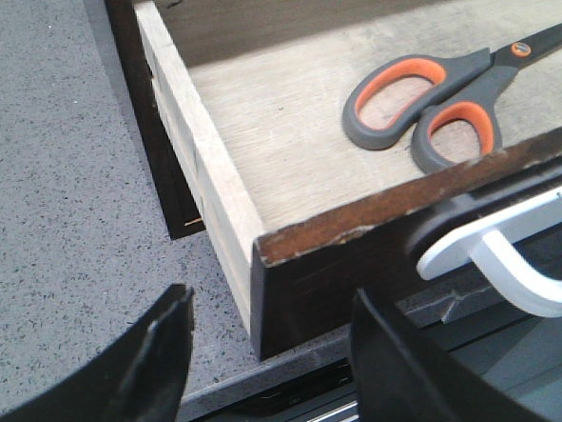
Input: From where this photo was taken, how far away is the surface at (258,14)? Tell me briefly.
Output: 11.8 in.
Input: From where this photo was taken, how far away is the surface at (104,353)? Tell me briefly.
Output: 3.2 in.
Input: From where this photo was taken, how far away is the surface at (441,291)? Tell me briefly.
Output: 12.9 in.
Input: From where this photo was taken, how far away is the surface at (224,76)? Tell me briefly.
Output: 10.4 in.
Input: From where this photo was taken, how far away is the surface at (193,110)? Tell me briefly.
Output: 6.7 in.
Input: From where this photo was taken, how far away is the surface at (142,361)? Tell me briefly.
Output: 3.1 in.
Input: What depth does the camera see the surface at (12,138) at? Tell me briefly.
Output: Looks like 15.5 in.
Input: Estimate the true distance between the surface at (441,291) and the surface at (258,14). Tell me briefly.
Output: 8.7 in
